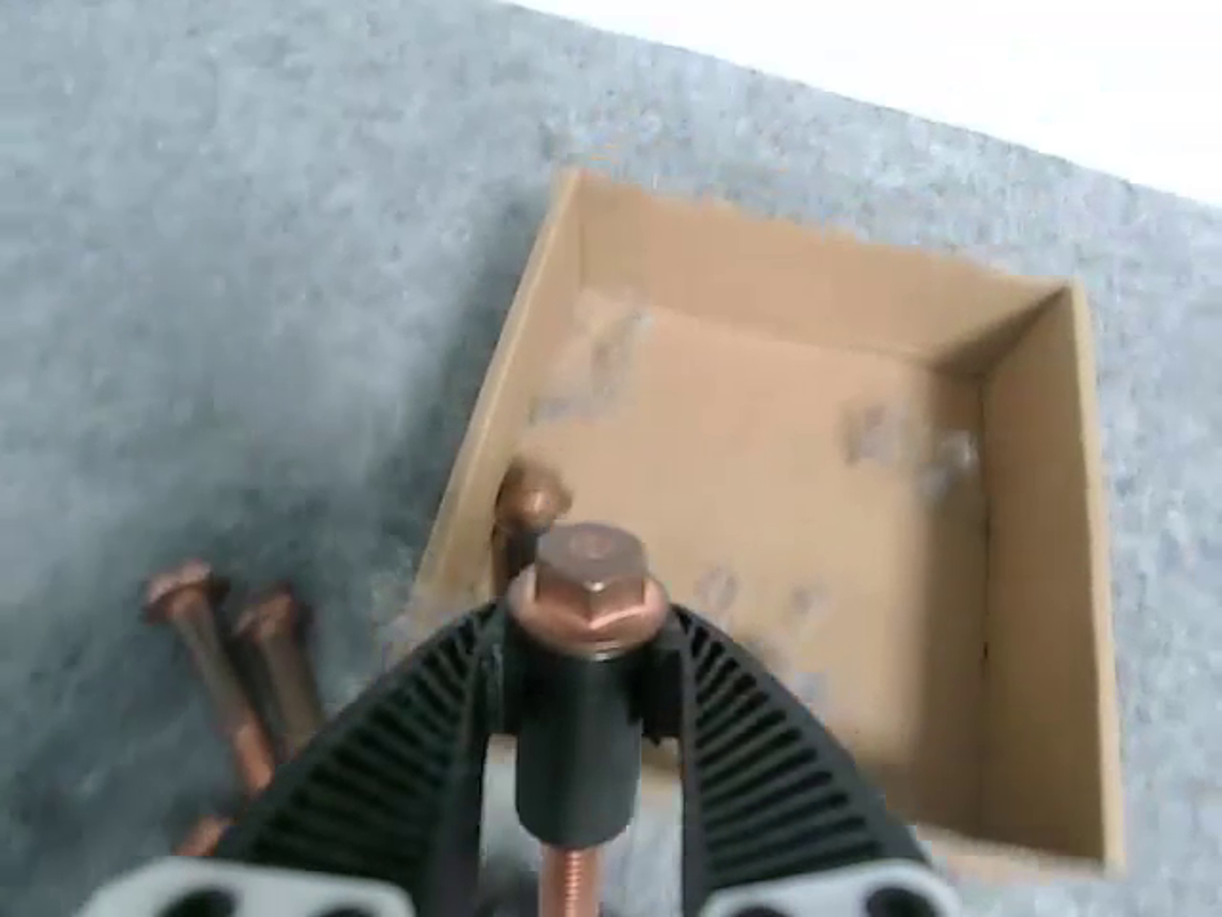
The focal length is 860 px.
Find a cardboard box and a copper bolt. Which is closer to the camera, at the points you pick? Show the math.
Cardboard box: pixel (842, 430), depth ≈ 27.1 cm
Copper bolt: pixel (180, 597), depth ≈ 21.2 cm
Compare the depths: 21.2 < 27.1
Closer to the camera: copper bolt
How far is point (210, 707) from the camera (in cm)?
20.5
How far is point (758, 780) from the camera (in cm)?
8.9
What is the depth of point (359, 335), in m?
0.272
